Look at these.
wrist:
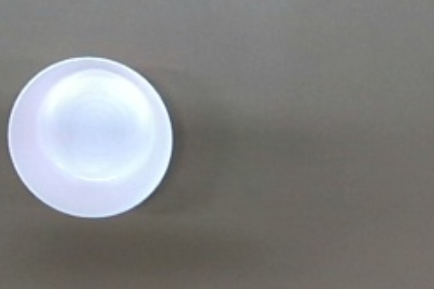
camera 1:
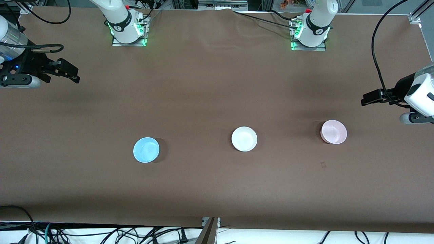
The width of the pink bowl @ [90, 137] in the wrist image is 12.4 cm.
